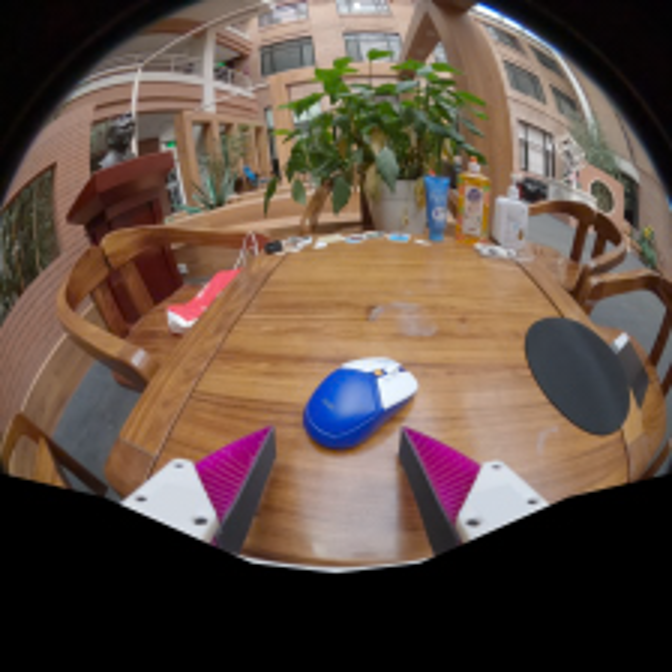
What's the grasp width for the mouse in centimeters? approx. 6 centimetres
